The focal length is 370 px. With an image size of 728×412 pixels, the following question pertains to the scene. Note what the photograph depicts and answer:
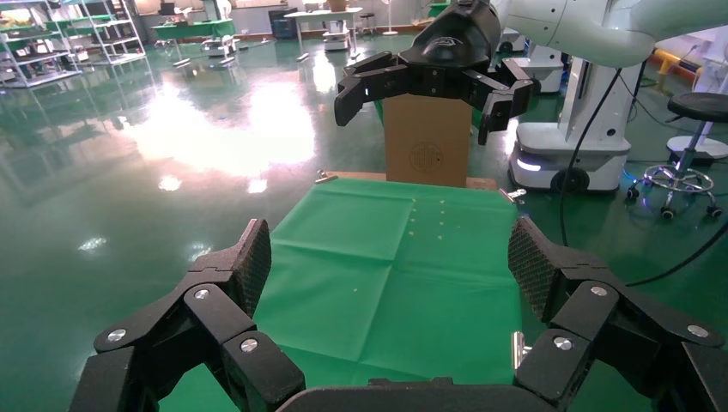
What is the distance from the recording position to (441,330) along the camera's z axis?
0.65 metres

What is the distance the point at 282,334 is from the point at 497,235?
0.55 m

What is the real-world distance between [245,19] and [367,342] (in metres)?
6.66

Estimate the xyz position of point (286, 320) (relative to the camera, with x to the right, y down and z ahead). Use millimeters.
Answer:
(-139, 195, 661)

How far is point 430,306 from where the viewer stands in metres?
0.70

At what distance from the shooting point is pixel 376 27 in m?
5.91

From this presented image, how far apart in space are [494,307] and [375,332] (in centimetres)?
23.5

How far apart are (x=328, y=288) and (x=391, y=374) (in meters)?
0.21

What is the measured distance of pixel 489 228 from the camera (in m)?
0.92

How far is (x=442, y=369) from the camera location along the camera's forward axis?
1.930ft

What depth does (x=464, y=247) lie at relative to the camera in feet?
2.79

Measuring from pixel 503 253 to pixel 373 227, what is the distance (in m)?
0.31

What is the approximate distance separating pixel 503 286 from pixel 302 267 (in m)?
0.41

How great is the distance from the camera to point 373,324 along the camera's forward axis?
656 mm

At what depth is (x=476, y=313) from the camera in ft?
2.27

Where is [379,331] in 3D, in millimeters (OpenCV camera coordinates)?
(24, 209, 644)

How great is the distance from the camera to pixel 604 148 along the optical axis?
2040mm

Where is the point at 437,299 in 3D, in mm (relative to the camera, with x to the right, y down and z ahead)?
(139, 169, 714)
